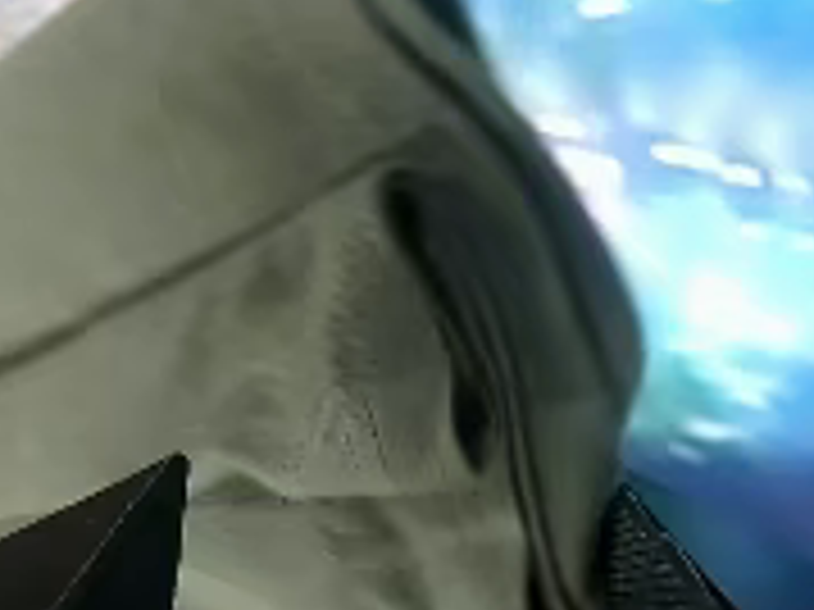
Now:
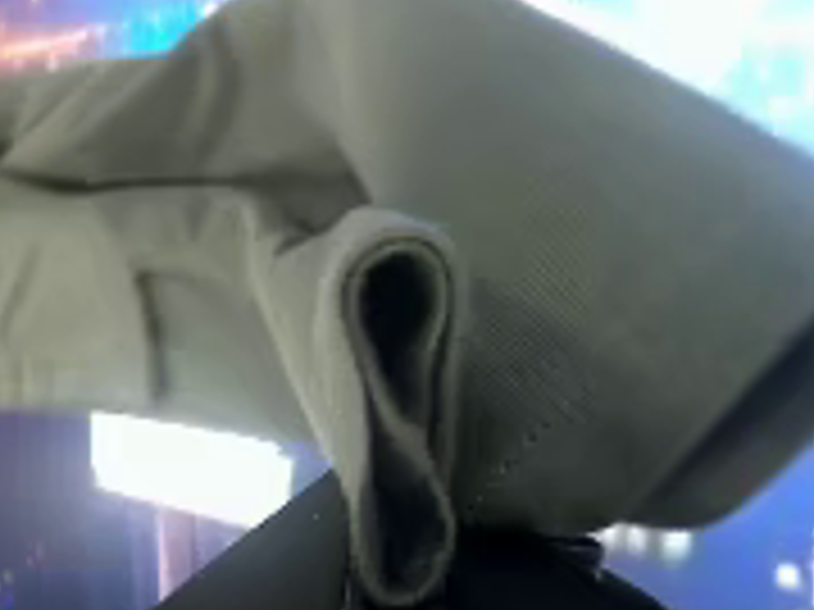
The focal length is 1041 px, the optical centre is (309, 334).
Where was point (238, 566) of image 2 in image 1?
on the gripper
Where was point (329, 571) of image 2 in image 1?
on the gripper
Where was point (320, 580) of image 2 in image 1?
on the gripper
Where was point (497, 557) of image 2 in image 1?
on the gripper
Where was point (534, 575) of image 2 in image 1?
on the gripper
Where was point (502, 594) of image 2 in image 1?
on the gripper
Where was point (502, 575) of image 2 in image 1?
on the gripper
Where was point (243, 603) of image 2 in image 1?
on the gripper
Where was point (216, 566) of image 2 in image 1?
on the gripper
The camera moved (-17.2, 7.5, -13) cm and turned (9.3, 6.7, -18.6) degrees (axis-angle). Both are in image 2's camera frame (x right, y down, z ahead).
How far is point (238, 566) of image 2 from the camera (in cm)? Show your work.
In image 1: it moves with the camera, so can't triangulate
Depth by eye: about 12.1 cm
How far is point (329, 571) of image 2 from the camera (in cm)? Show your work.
In image 1: it moves with the camera, so can't triangulate
Depth by eye: about 12.1 cm
